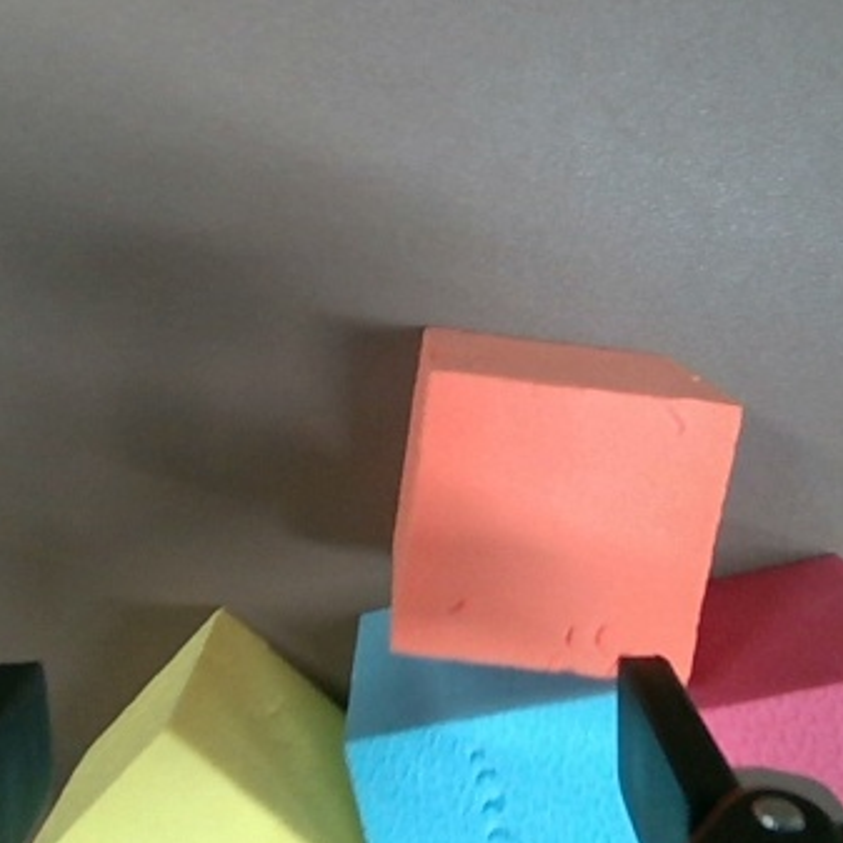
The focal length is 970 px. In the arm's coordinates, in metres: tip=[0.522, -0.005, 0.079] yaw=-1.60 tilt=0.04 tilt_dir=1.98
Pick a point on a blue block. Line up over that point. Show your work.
Blue block: at (489, 799)
Going straight down, the gripper lands at: (365, 507)
Gap right in the image ≈ 0.028 m
Gap up in the image ≈ -0.043 m
Image right, in the arm's axes = (cos(yaw), sin(yaw)) = (cos(-1.60), sin(-1.60)) = (-0.029, -1.000)
Image up, in the arm's axes = (-sin(yaw), cos(yaw)) = (1.000, -0.029)
Move = gap right × image right + gap up × image up = 0.028 × (-0.029, -1.000) + (-0.043) × (1.000, -0.029) = (-0.044, -0.027) m
Goal = tip + move = (0.522, -0.005) + (-0.044, -0.027) = (0.478, -0.032) m
Distance to move = √((-0.044)² + (-0.027)²) = 0.052 m
Already lined up (within 0.02 m)? 0.052 ≥ 0.02, so no
